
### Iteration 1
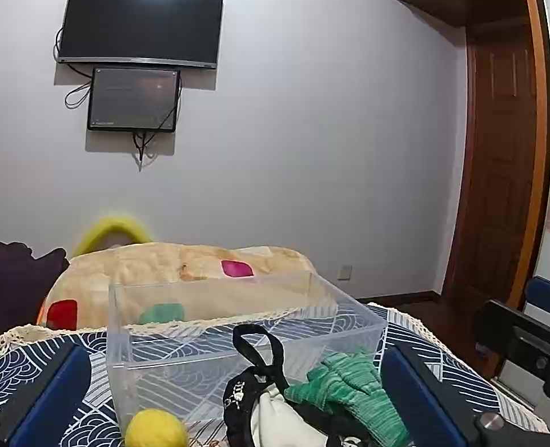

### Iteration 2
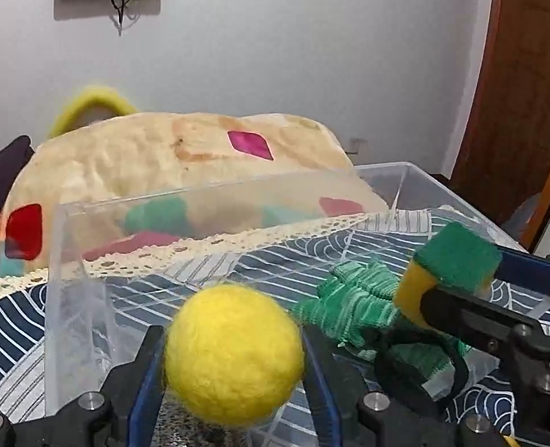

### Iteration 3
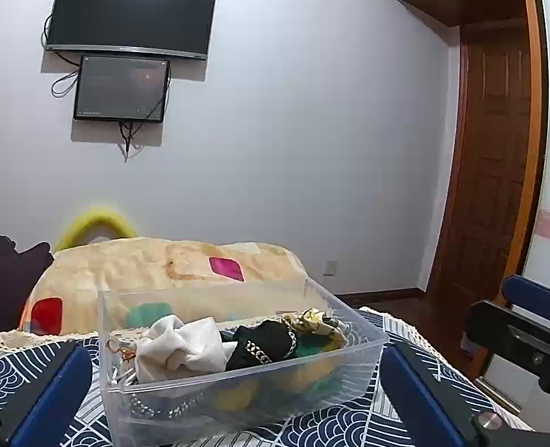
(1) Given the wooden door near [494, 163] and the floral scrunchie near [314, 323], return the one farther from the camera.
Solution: wooden door
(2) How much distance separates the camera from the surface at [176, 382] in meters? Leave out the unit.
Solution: 0.22
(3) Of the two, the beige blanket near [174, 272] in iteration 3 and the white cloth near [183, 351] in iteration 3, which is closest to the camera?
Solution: white cloth
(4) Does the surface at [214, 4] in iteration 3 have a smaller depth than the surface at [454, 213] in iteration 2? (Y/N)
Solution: N
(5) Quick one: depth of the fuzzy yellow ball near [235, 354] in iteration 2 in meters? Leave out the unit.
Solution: 0.09
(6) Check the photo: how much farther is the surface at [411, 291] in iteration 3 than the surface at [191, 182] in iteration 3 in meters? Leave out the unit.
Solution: 0.82
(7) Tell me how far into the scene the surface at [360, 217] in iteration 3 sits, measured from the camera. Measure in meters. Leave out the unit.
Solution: 2.08
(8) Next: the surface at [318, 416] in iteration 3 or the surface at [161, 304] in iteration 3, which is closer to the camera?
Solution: surface at [318, 416] in iteration 3
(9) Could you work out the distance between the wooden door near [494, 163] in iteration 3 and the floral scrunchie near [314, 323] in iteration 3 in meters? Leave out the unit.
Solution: 2.14
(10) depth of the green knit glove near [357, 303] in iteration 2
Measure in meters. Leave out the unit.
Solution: 0.19
